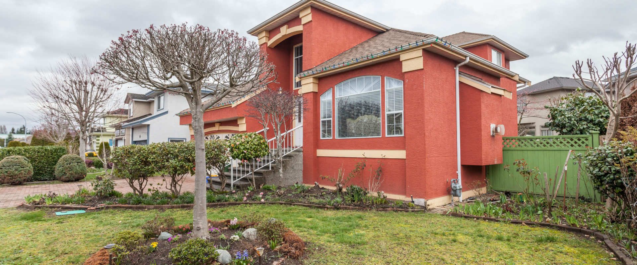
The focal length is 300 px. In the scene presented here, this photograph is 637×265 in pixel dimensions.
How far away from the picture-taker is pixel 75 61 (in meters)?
14.7

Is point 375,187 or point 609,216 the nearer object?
point 609,216

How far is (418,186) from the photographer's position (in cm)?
738

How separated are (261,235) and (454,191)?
5497mm

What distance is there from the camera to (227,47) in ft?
15.8

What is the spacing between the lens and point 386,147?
27.1ft

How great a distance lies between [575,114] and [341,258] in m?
11.1

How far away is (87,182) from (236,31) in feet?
42.4

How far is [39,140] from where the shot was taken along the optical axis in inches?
977

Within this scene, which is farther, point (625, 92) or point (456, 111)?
point (625, 92)

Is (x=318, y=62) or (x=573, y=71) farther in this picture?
(x=318, y=62)

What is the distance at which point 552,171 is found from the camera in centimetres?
817

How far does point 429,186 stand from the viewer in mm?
7375

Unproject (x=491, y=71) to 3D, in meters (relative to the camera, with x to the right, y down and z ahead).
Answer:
(5.45, -1.93, 9.57)

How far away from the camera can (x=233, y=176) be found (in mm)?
10297

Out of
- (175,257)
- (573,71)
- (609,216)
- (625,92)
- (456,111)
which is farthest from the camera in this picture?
(625,92)

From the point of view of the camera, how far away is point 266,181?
9.68 meters

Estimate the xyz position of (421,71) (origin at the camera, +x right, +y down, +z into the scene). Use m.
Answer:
(2.50, -1.48, 7.40)

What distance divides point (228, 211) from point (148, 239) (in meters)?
2.60

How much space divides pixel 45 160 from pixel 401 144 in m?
16.9

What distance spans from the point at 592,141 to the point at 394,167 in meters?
4.87

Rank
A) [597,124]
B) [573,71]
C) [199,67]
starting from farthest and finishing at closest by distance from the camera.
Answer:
[597,124], [573,71], [199,67]

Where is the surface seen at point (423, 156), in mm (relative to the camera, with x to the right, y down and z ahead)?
(2516, 575, 7273)
